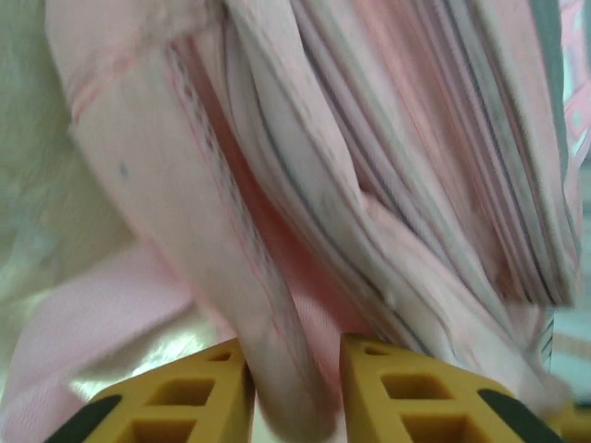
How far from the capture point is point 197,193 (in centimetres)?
7.4

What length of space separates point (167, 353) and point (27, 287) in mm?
55

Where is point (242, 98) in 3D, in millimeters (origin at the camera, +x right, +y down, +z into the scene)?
(-10, -25, 73)

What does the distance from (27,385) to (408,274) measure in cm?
12.3

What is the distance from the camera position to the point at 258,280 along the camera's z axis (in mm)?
75

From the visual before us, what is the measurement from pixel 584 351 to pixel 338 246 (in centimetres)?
68.8

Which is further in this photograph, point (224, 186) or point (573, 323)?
point (573, 323)

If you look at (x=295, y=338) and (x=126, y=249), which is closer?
(x=295, y=338)

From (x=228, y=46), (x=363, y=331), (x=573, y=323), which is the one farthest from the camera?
(x=573, y=323)

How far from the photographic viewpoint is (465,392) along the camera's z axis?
63 millimetres

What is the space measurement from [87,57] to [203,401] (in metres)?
0.075

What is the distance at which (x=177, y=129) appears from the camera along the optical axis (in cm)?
7.3

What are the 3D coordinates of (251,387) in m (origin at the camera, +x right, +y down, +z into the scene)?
(-0.009, 0.038, 0.084)

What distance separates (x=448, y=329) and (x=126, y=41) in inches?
3.66

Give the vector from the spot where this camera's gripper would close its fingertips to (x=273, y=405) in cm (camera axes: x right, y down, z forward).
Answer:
(-0.6, 0.6, -1.3)

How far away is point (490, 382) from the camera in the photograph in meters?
0.066

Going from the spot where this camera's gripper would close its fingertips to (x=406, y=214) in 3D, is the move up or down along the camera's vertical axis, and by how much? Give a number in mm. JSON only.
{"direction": "up", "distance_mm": 36}

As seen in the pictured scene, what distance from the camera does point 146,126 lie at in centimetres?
7.4

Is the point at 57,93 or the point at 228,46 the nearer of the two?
the point at 228,46

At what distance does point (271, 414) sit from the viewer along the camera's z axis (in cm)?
8.2

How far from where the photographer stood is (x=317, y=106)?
2.89 inches

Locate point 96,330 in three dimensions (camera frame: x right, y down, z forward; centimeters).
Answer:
(-6.8, 3.8, 12.4)

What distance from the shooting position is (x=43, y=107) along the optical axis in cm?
11.2

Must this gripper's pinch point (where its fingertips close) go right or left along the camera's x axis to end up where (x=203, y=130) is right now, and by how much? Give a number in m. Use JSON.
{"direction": "left", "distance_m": 0.020}

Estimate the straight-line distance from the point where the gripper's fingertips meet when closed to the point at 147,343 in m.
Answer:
0.072

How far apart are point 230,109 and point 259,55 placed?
0.012 m

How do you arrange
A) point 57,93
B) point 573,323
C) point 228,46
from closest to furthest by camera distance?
point 228,46 → point 57,93 → point 573,323
